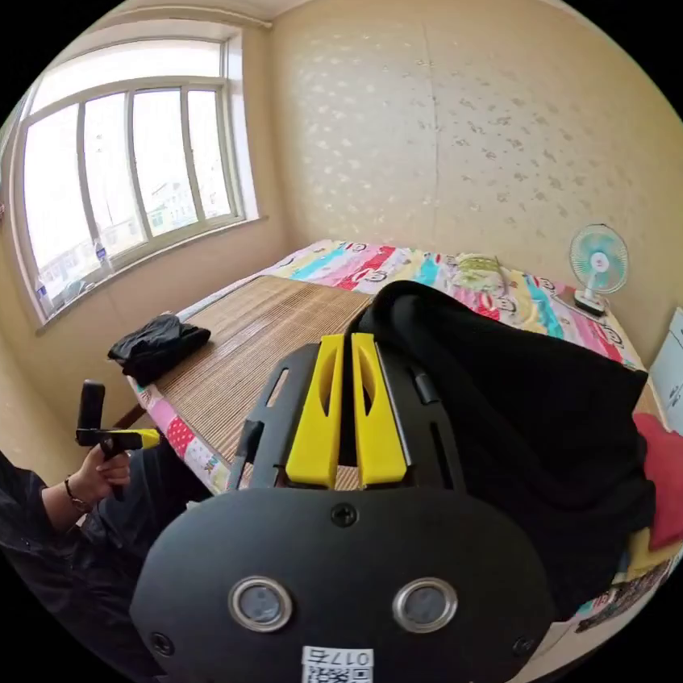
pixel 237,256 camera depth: 158.1 cm
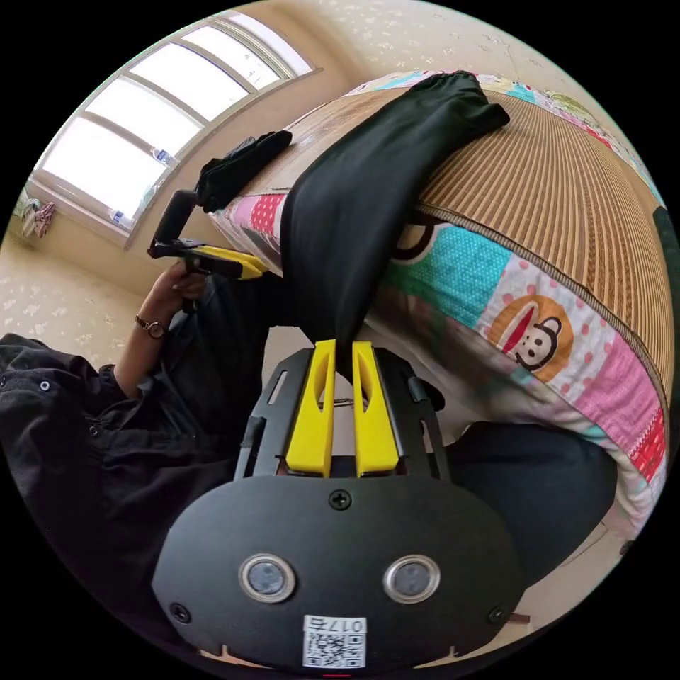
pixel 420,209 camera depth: 14.3 cm
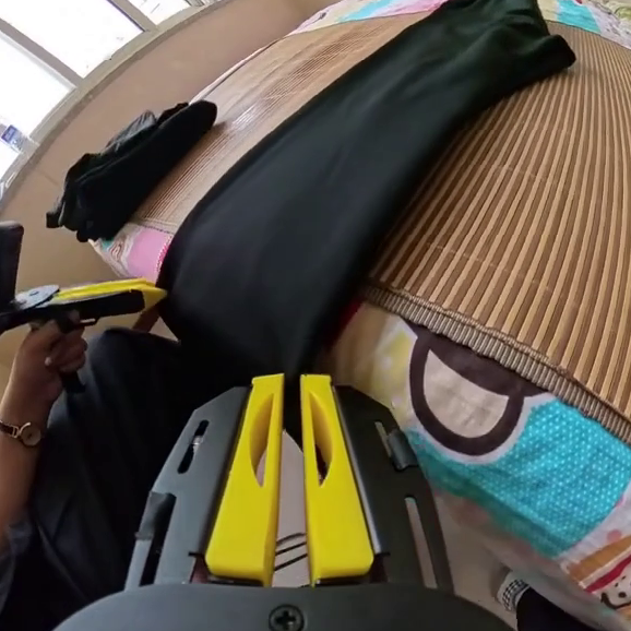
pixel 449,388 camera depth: 13.9 cm
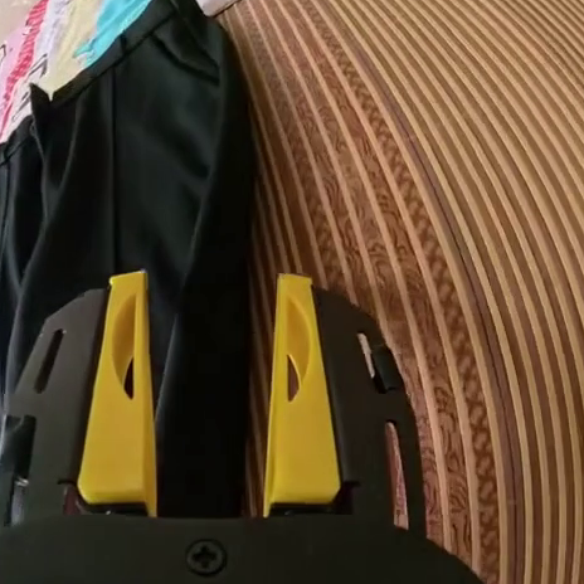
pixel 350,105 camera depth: 19.5 cm
